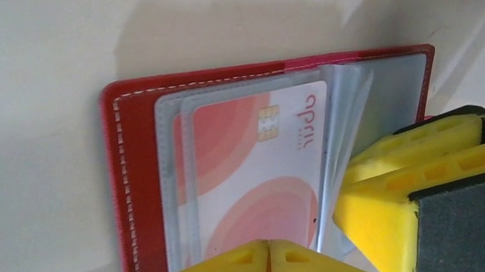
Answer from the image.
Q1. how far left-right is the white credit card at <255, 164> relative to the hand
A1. 0.004 m left.

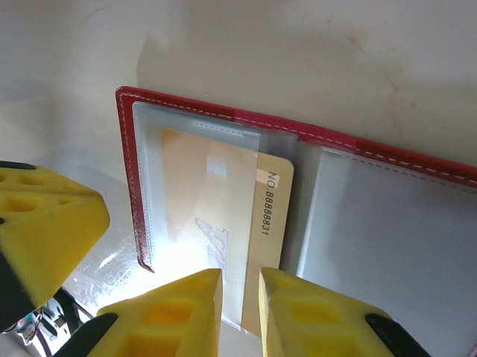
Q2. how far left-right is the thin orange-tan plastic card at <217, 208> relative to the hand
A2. 0.010 m left.

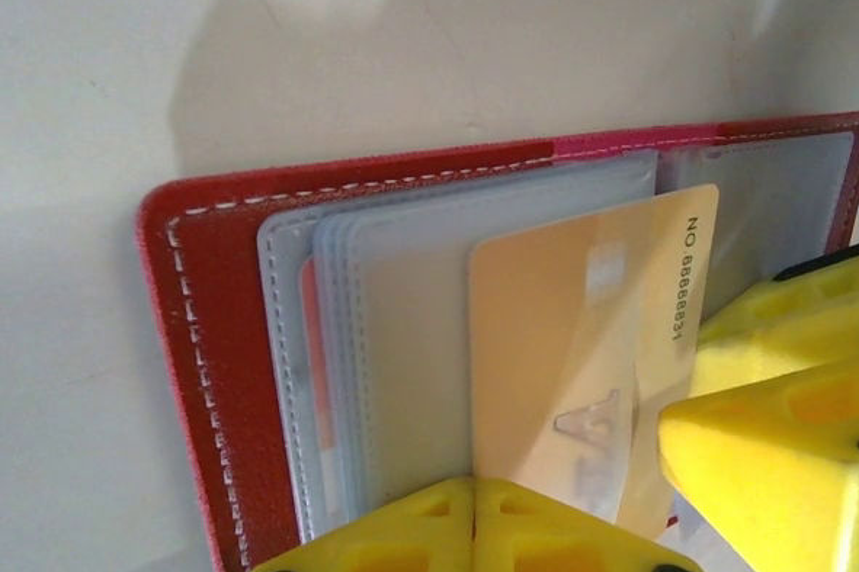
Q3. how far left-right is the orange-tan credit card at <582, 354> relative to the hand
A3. 0.018 m right.

